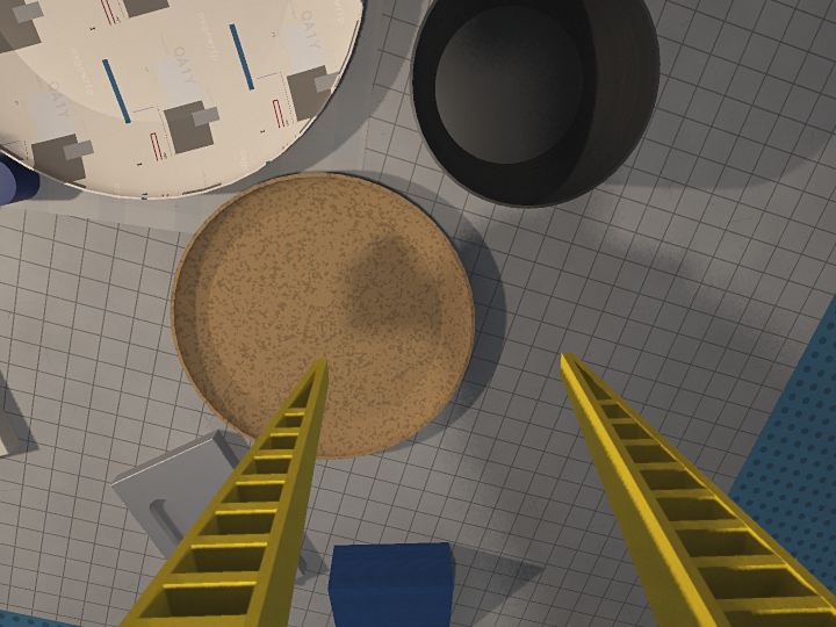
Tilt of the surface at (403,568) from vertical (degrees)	0
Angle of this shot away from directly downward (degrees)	18
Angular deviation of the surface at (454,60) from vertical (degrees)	90
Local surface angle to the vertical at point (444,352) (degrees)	69
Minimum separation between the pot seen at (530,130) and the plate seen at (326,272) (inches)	1.5
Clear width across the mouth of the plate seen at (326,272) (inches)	7.9
